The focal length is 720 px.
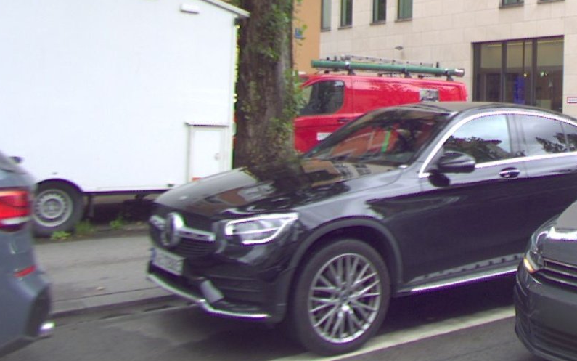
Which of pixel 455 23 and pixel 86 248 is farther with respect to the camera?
pixel 455 23

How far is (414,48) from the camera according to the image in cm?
2980

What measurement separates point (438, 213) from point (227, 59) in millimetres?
4762

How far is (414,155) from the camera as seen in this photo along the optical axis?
17.1 ft

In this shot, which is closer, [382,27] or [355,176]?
[355,176]

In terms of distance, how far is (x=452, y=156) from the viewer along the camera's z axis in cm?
508

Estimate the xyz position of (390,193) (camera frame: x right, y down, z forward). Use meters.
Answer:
(0.68, 0.09, 4.78)

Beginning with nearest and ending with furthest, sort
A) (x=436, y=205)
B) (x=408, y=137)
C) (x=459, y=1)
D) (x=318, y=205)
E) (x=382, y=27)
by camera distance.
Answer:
(x=318, y=205) < (x=436, y=205) < (x=408, y=137) < (x=459, y=1) < (x=382, y=27)

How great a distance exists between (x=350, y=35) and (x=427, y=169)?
97.6 ft

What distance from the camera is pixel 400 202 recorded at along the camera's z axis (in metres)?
4.83

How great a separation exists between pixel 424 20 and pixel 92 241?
23.4 meters

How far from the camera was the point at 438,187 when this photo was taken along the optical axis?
5.03 m

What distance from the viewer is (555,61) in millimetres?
35107

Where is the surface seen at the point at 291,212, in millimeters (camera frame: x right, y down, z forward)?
(36, 188, 4523)

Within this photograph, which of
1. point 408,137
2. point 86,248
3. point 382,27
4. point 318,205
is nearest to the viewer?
point 318,205

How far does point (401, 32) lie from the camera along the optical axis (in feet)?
100

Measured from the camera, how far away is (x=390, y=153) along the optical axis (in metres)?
5.55

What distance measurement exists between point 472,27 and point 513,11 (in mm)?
2177

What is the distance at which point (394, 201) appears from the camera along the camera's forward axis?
4764 mm

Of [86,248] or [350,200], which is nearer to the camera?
[350,200]

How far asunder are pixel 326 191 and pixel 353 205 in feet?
0.81

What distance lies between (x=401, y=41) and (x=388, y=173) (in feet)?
87.2

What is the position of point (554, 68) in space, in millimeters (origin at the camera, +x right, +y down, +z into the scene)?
(15078, -6039, 38878)
